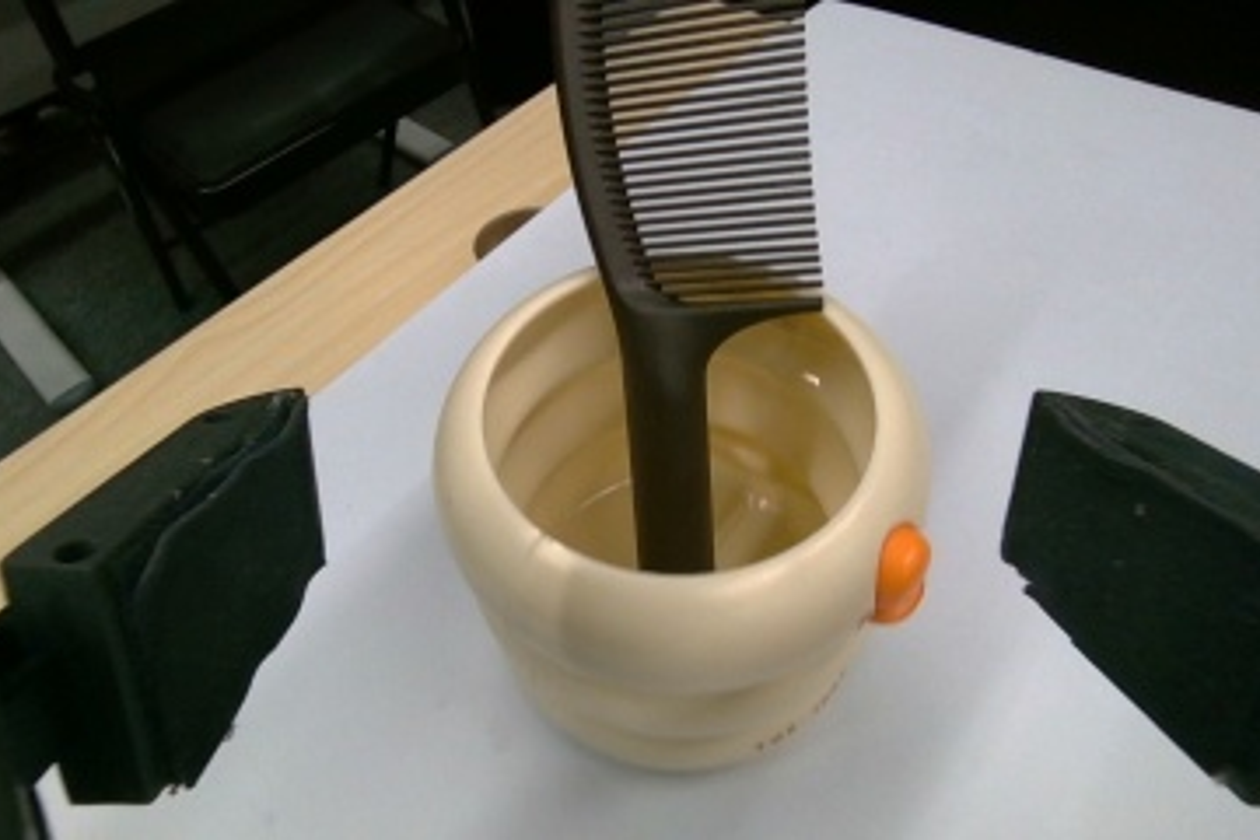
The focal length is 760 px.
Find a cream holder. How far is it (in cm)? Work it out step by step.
Pixel: (677, 666)
Edges: (439, 497), (926, 555)
Size in the image = √((926 - 439)² + (555 - 497)²) = 490 px
Actual size ≈ 9.2 cm
Depth = focal length × actual size / size in the image = 760 × 9.2 / 490 = 14.3 cm
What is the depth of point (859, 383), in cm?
15.9
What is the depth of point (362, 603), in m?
0.24
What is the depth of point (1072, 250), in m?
0.31
